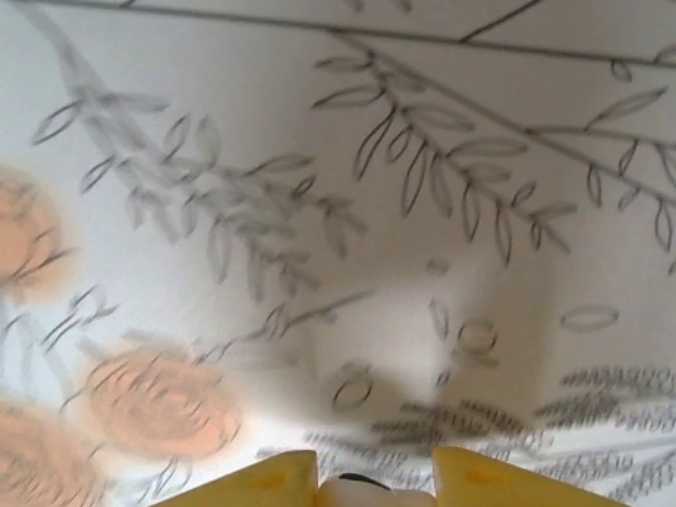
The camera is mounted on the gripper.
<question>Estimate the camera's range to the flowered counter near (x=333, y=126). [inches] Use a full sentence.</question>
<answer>The flowered counter near (x=333, y=126) sits 2.9 in from the camera.</answer>
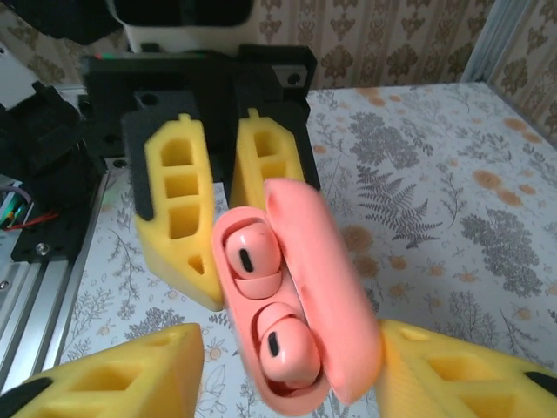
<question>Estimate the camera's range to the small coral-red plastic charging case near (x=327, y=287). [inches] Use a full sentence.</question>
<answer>The small coral-red plastic charging case near (x=327, y=287) sits 3.3 in from the camera.</answer>
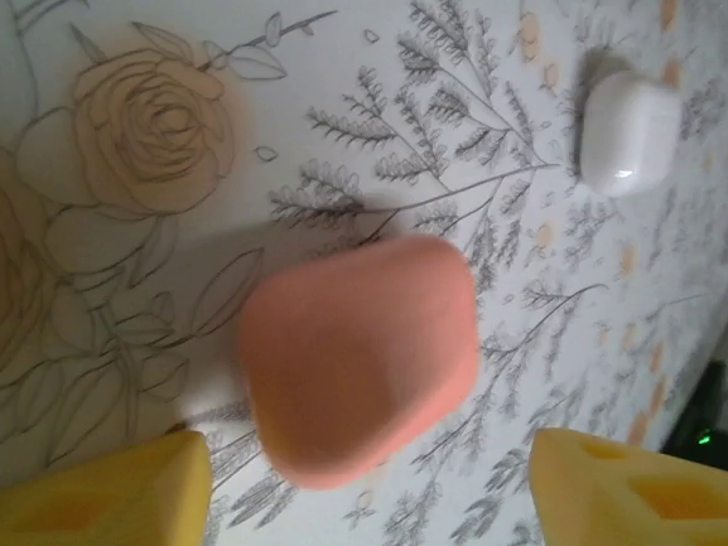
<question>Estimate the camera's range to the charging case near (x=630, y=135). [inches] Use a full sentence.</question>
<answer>The charging case near (x=630, y=135) sits 6.8 in from the camera.</answer>
